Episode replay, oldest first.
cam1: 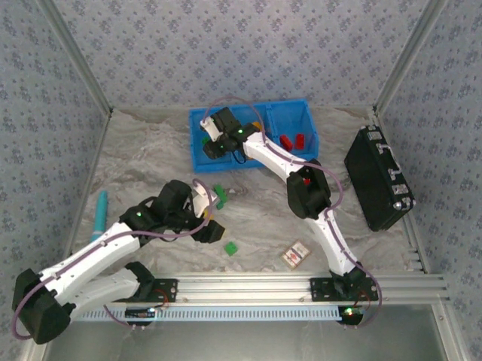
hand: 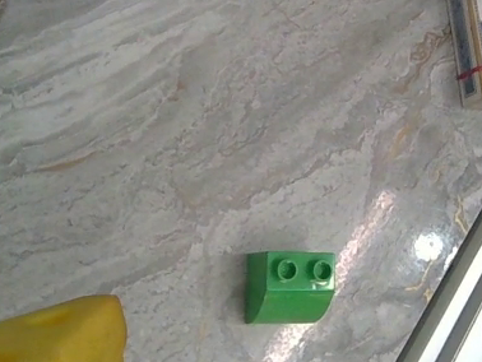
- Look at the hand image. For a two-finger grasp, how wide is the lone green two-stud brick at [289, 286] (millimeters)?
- Approximately 41 mm.
